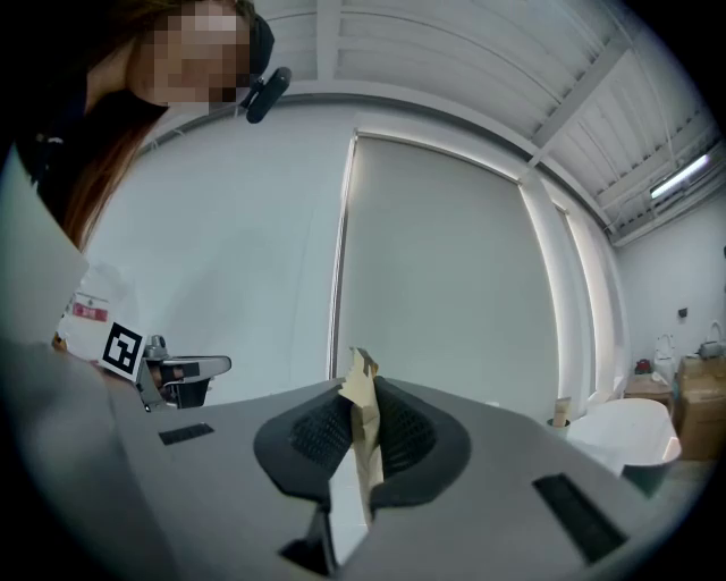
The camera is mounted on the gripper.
Can you tell how far the tan cardboard scrap located at 361,392 is from the camera? Report lengths in meters.
0.091 meters, roughly.
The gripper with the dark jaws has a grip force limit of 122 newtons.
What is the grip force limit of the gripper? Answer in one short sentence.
The gripper's grip force limit is 122 newtons.
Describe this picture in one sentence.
A fisheye view from a gripper shows its dark jaws holding a torn tan piece, with a long-haired person at the upper left and a pale room with a covered window behind.
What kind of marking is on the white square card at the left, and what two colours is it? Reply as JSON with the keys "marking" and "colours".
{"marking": "square fiducial marker", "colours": ["black", "white"]}
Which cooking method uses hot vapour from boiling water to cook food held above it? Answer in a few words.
Steaming
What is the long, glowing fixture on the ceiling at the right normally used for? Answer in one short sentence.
It is used to light up the room.
